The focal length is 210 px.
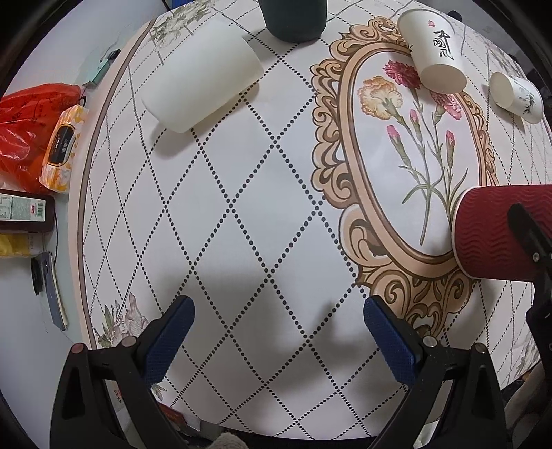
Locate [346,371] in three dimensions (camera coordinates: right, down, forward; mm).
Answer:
(73, 147, 184)

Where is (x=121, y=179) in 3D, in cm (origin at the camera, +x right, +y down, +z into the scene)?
(-22.6, -7.9, 23.3)

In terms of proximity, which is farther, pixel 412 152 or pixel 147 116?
pixel 147 116

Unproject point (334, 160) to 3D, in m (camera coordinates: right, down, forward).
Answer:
(0.054, -0.072, 0.192)

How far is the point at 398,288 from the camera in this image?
0.178 m

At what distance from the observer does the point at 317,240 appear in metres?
0.194

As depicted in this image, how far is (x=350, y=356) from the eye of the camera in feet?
0.606

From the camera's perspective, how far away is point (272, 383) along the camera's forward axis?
19.7cm

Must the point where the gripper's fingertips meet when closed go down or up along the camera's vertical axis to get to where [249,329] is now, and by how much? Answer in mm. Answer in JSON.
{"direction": "down", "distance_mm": 63}

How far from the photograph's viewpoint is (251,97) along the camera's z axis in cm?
20.7

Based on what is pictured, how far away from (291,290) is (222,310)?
0.077 m

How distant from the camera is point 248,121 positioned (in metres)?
0.206

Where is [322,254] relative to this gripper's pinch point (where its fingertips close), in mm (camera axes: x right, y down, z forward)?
(41, -16, 63)

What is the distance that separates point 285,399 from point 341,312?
131 millimetres

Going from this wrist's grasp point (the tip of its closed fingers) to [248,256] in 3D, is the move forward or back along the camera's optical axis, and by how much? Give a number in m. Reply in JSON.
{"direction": "forward", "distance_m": 0.073}

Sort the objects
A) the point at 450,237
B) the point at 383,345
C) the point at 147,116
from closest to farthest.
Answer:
the point at 383,345
the point at 450,237
the point at 147,116

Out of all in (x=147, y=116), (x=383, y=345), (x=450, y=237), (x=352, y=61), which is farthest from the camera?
(x=147, y=116)

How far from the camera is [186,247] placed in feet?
0.702

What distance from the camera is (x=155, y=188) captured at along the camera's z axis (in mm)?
223

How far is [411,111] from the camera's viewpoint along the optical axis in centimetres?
17.5

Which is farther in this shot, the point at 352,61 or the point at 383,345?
the point at 352,61

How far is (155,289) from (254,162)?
18.9cm

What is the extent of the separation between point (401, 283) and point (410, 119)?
178 mm

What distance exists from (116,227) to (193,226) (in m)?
0.138

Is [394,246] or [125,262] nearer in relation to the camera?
[394,246]

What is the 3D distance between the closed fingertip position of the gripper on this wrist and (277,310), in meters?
0.079

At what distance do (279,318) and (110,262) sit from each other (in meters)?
0.253
